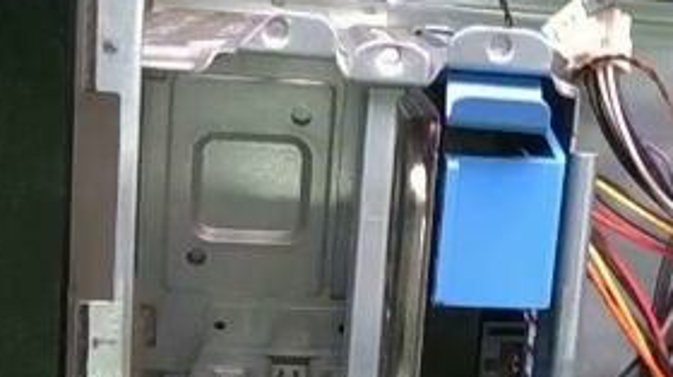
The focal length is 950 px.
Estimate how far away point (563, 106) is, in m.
0.164
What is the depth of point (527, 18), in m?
0.307
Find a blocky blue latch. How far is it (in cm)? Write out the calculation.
Position in the image: (503, 157)
Edges: (495, 309), (509, 74)
Apparent size = √((509 - 495)² + (309 - 74)²) = 235 px
Real size ≈ 4.1 cm
Depth = focal length · real size / apparent size = 950 · 4.1 / 235 = 16.6 cm
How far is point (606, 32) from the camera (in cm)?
30.6
